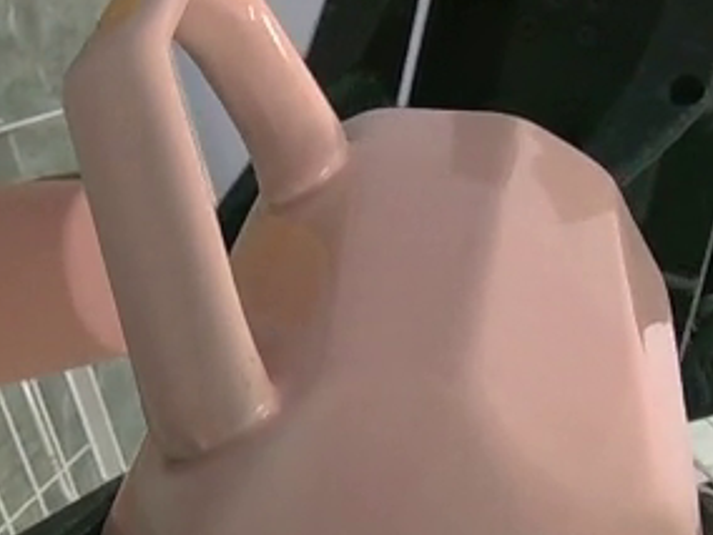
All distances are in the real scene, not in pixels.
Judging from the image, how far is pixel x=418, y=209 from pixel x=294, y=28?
27.9in
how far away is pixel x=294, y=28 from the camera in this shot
32.1in
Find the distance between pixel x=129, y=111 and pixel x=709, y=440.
13.0in
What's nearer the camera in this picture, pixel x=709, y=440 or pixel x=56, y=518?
pixel x=56, y=518
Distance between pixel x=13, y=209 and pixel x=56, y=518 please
9.0in
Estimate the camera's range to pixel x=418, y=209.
5.2in
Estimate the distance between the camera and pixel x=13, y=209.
13.3in
